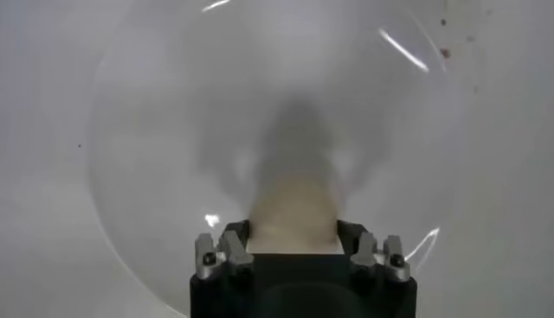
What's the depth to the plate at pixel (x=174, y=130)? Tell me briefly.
About 23.9 cm.
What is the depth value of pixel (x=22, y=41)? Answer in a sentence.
It's about 23.8 cm away.
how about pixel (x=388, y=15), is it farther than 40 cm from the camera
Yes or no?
No.
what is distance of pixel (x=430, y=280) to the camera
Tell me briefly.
Approximately 26.3 cm.
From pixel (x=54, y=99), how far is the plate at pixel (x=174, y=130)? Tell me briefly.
~10.5 cm
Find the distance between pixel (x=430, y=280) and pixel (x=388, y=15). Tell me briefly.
approx 23.6 cm
